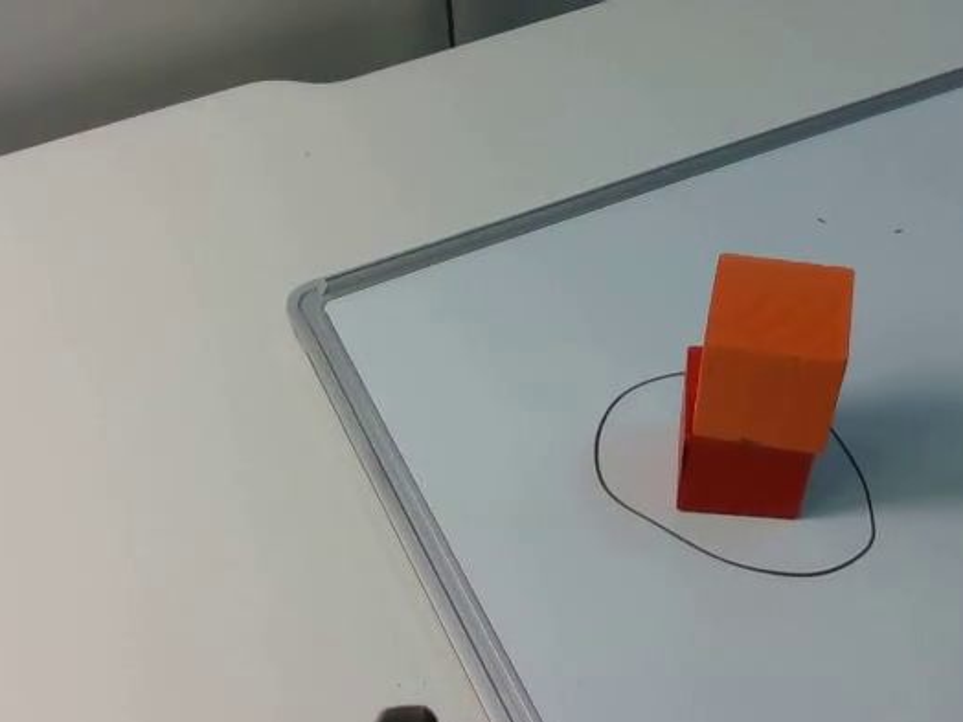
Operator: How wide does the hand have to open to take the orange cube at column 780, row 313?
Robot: 48mm.
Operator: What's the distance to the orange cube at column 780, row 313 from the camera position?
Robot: 402mm.
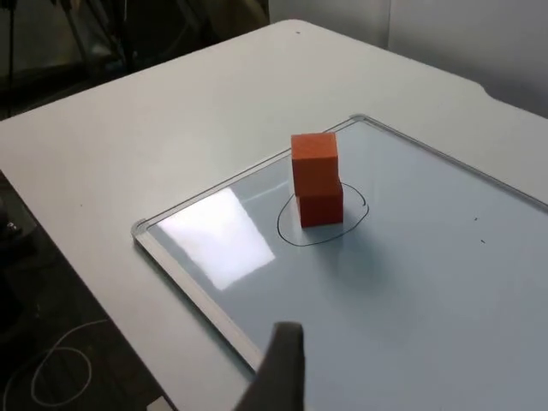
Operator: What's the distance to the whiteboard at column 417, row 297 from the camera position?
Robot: 521mm.
